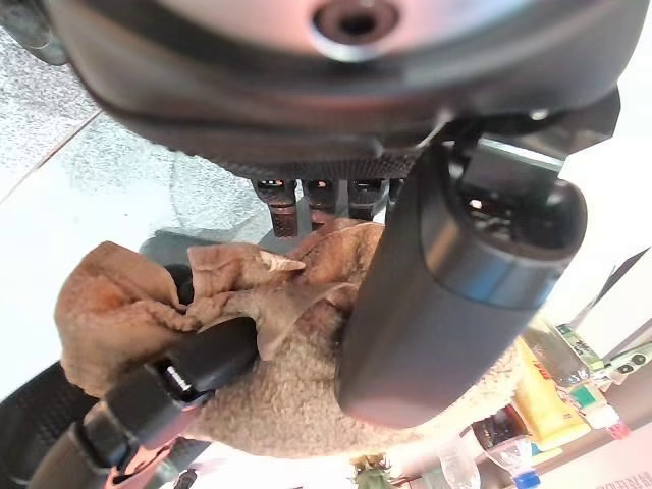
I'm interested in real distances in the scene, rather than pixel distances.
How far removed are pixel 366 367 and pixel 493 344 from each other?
0.035 metres

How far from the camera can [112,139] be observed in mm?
535

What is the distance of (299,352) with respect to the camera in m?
0.102

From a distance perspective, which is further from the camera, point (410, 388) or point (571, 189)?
point (410, 388)

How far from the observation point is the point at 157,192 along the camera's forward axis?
60.9 centimetres

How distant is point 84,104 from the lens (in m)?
0.494

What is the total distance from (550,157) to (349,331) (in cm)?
6.7

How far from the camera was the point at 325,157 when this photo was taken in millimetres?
74

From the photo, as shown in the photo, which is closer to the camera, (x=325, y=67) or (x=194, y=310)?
(x=325, y=67)

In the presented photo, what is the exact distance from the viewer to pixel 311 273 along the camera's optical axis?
0.119 metres

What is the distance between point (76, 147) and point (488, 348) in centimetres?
70.9

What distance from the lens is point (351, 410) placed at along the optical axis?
0.320 ft

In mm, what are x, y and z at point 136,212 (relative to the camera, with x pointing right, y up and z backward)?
(-420, 93, -624)

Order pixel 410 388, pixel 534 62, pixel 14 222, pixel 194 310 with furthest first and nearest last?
1. pixel 14 222
2. pixel 194 310
3. pixel 410 388
4. pixel 534 62

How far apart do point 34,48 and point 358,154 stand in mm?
604

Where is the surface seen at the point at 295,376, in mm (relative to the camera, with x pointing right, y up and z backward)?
(-15, -39, -101)

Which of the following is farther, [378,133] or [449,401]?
[449,401]

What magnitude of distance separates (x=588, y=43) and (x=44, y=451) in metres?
0.234

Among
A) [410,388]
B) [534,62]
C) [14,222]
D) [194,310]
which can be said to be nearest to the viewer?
[534,62]

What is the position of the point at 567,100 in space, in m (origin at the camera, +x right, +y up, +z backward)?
(0.035, 0.025, -0.048)

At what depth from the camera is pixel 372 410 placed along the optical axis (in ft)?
0.319

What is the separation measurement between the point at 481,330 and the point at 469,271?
0.017 m

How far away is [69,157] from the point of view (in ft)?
1.762
